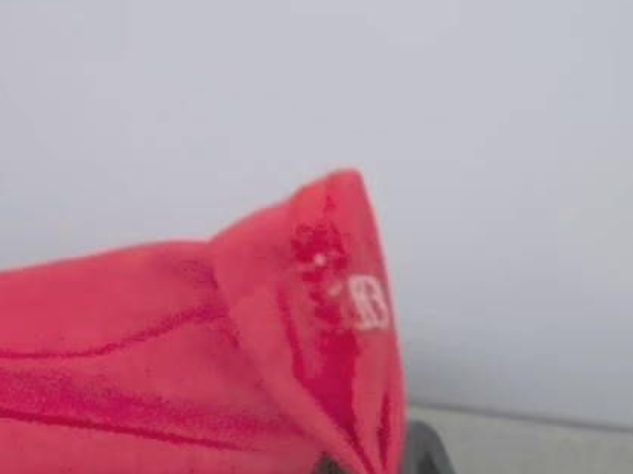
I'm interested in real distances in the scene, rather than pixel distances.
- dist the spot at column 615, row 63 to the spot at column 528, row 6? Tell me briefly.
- Approximately 0.046 m.
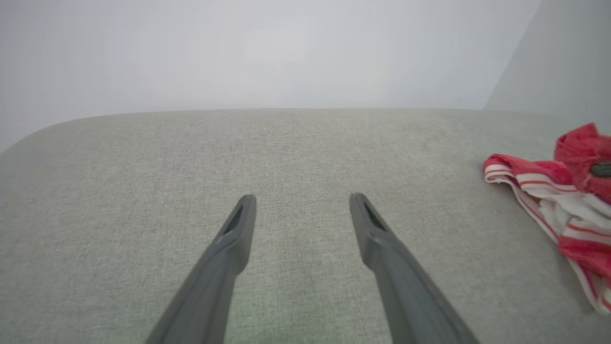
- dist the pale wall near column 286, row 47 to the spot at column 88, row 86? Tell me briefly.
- Approximately 0.402 m.
